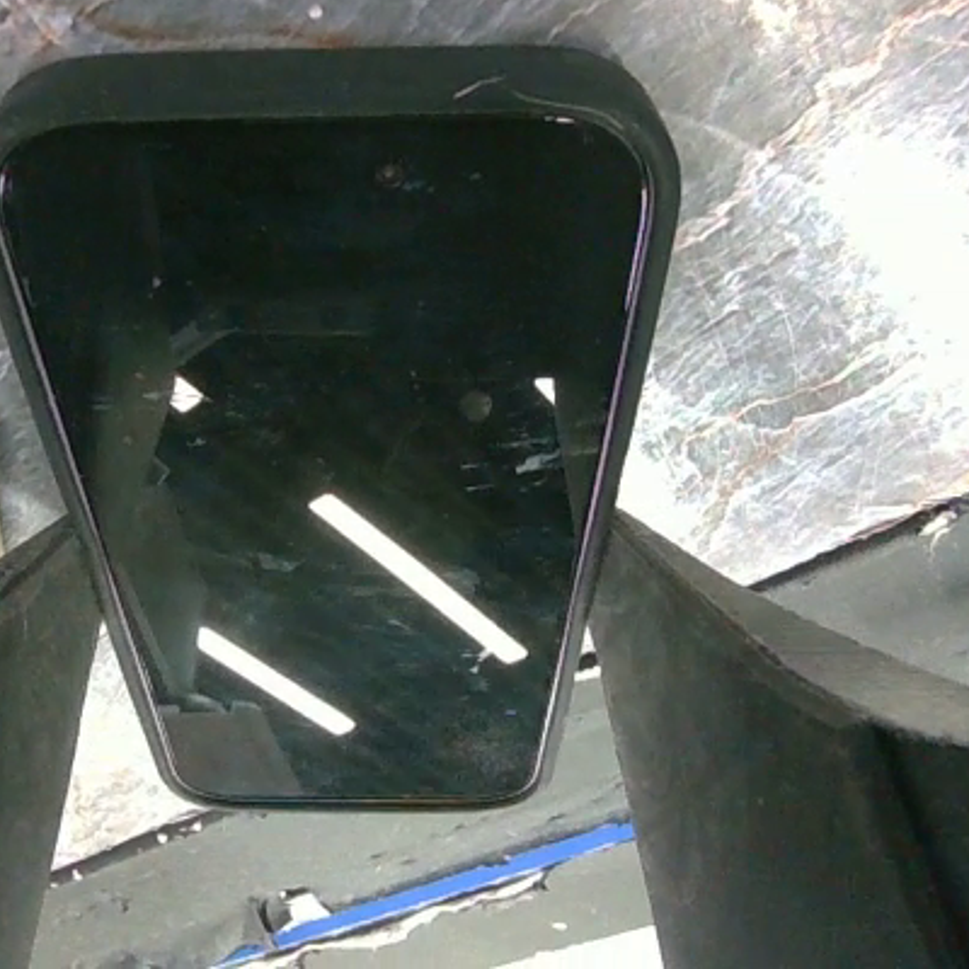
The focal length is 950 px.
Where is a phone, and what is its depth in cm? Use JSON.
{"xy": [325, 388], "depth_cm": 11.3}
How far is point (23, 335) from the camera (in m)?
0.109
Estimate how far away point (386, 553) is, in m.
0.131
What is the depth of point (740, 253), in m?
0.116
